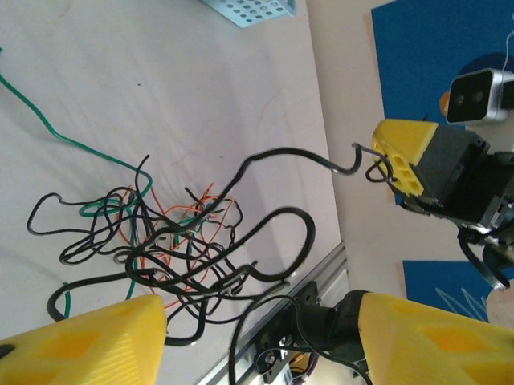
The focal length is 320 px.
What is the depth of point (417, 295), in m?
0.687
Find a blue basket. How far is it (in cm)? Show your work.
Position in the image: (245, 14)
Edge pixels: (221, 14), (295, 14)
Size in pixels = 295 - 221 = 74 px
True size: about 9.5 cm
Depth = focal length * true size / size in pixels = 320 * 9.5 / 74 = 41.1 cm
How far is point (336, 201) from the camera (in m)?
0.752
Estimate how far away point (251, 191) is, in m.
0.433
